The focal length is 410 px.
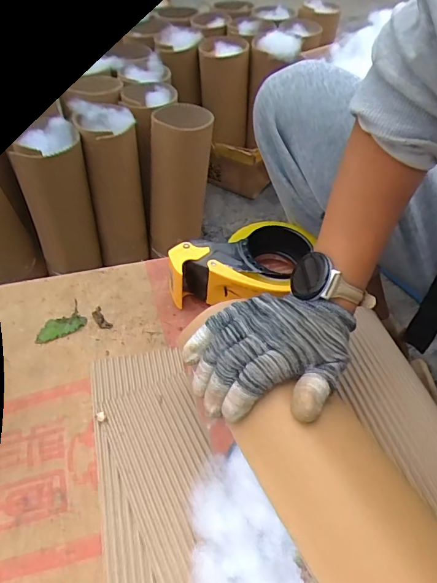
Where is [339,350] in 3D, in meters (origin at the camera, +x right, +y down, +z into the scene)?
(0.092, 0.044, 0.311)

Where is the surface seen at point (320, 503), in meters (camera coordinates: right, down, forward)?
(0.063, 0.130, 0.251)

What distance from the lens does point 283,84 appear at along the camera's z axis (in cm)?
38.3

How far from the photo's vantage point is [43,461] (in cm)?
34.4

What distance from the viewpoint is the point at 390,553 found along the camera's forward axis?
23.3 centimetres

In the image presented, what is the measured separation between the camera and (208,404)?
306 mm

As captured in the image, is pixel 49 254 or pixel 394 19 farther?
pixel 49 254

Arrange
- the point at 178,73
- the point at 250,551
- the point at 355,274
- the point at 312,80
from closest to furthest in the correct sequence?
the point at 250,551
the point at 355,274
the point at 312,80
the point at 178,73

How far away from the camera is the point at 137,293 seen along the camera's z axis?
0.46 m

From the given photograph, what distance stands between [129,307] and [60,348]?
0.08 meters

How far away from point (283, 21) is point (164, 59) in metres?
0.23

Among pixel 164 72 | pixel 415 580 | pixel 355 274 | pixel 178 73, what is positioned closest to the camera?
pixel 415 580

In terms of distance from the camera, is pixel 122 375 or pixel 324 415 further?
pixel 122 375

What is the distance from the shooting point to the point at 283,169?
0.42 meters

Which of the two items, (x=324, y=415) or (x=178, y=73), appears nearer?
(x=324, y=415)

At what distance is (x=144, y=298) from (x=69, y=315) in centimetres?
8.2

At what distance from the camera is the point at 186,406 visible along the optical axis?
381mm

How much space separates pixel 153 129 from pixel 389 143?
0.38 meters

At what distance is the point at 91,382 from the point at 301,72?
0.35 metres

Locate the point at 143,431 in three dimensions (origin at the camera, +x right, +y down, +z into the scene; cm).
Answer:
(-6.6, 12.3, 36.1)

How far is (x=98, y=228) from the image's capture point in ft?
2.24

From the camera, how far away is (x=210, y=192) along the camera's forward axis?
0.90m

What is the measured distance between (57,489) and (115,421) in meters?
0.07
